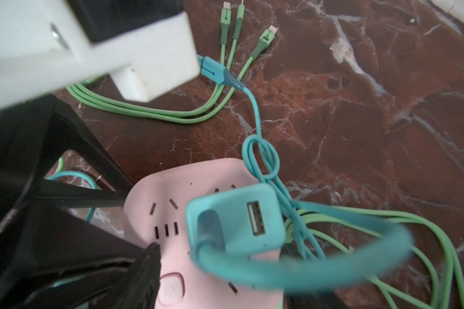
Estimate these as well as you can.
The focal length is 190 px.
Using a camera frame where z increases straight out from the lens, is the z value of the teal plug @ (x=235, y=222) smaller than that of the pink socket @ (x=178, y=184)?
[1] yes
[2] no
1
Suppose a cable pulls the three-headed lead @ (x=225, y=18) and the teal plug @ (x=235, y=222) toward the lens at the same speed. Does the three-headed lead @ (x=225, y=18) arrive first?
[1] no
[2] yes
1
